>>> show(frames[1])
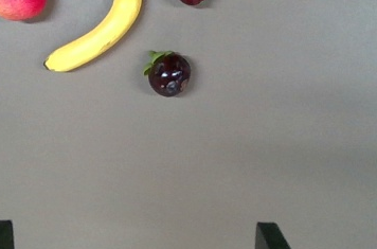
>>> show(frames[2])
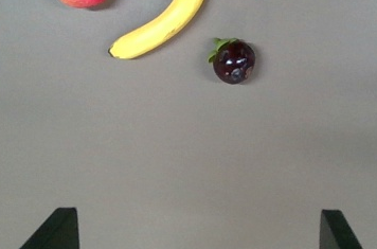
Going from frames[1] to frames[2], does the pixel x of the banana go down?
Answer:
no
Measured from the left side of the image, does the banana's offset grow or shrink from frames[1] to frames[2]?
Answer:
grow
